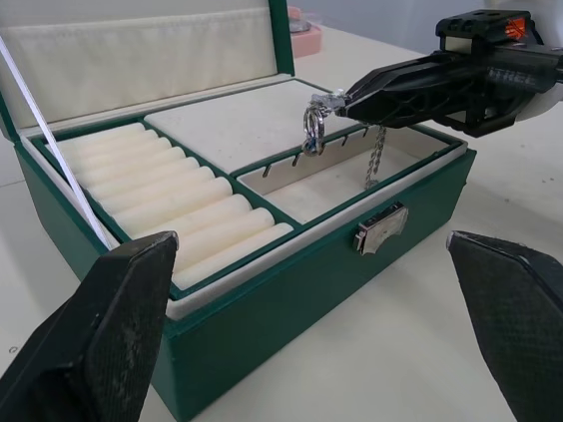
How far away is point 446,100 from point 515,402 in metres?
0.16

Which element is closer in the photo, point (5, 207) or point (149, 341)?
point (149, 341)

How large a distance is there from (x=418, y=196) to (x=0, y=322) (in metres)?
0.22

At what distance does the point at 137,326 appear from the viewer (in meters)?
0.07

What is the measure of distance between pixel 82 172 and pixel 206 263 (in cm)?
10.2

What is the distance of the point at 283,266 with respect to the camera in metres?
0.16

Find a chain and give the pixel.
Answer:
(374,160)

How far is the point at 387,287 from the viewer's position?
0.23 metres

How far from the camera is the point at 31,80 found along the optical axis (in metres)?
0.23

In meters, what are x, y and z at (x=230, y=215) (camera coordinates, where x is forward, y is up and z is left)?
(0.198, -0.002, 0.026)

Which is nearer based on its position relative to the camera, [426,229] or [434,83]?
[434,83]

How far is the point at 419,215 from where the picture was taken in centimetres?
23.5

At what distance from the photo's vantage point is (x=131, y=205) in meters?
0.19

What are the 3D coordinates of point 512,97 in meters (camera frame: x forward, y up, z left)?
(0.200, 0.058, -0.119)

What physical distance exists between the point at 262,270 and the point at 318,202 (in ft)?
0.39

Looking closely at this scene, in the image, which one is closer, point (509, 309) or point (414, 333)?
point (509, 309)

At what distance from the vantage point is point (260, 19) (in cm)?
33.0

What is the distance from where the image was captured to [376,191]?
197mm
